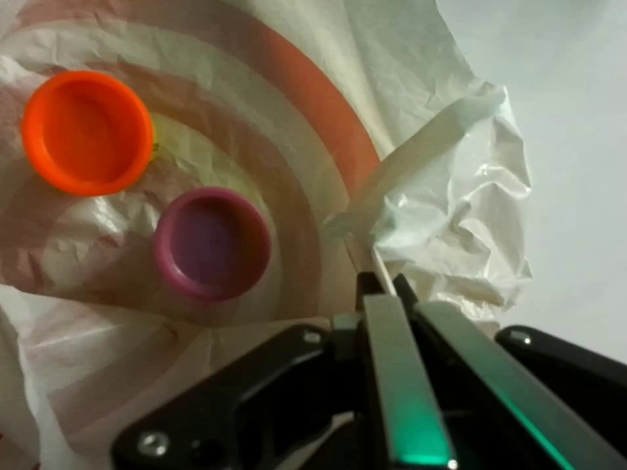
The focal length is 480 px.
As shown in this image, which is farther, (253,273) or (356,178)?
(356,178)

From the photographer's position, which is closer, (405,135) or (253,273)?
(253,273)

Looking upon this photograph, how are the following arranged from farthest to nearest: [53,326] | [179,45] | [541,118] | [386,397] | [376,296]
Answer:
[541,118] > [179,45] > [53,326] > [376,296] > [386,397]

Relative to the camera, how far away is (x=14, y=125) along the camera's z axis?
0.781ft

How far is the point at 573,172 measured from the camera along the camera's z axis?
0.278 meters

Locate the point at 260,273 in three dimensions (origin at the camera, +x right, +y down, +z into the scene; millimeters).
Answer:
(-24, 18, 220)

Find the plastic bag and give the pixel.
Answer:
(450,188)

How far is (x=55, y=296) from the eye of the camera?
10.06 inches

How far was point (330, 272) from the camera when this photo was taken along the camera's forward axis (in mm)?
270

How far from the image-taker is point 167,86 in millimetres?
244

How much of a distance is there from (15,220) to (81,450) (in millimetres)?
124

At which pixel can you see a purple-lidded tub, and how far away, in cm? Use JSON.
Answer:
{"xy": [212, 245], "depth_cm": 21.6}

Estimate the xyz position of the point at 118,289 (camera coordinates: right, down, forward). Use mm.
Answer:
(-107, 30, 259)

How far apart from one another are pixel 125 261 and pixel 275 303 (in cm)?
8.5

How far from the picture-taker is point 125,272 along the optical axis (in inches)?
10.16

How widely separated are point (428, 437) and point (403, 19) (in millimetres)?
226

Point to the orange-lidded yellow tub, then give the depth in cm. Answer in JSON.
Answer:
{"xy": [87, 134], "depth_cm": 20.0}

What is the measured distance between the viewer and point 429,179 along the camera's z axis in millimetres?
171

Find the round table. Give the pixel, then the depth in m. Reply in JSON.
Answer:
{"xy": [620, 215], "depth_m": 0.284}

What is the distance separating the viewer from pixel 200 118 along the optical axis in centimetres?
24.8

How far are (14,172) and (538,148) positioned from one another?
0.282 m
